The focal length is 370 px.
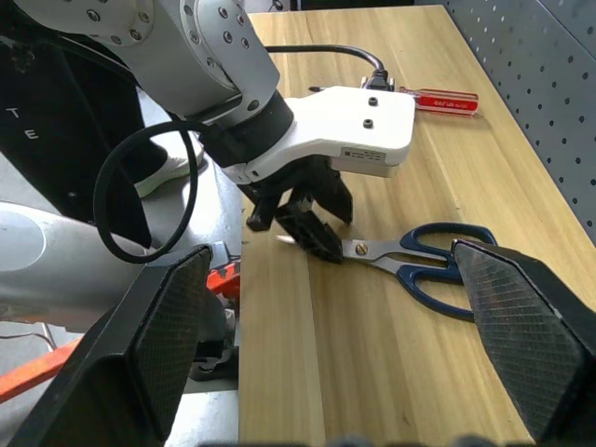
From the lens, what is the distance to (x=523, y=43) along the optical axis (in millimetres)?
353

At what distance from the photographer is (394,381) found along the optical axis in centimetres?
23.7

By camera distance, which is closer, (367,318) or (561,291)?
(561,291)

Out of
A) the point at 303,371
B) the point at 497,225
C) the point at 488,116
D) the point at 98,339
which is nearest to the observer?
the point at 98,339

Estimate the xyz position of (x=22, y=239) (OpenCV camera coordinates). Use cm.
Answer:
(-19.1, 1.1, 25.6)

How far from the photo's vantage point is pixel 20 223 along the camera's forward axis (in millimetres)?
260

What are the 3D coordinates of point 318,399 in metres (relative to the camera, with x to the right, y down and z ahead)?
(0.016, 0.112, 0.233)

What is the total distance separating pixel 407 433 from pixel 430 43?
446mm

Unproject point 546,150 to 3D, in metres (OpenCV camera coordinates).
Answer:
(0.230, -0.068, 0.331)

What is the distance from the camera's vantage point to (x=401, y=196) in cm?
32.4

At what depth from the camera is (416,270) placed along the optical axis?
27.6 centimetres

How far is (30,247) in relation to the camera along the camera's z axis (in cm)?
25.9

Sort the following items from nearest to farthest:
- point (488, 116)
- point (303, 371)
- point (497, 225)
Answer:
point (303, 371), point (497, 225), point (488, 116)

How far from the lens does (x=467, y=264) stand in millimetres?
98

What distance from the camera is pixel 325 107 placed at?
0.704 feet

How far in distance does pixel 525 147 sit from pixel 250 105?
0.953 feet

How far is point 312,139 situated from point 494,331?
14.3cm

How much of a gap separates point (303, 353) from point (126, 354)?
205 millimetres

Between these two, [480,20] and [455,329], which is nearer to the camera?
[455,329]

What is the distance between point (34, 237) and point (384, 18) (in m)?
0.494

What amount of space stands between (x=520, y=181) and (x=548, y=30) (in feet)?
0.441

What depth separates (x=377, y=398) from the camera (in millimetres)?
231

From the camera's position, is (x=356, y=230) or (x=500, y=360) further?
(x=356, y=230)
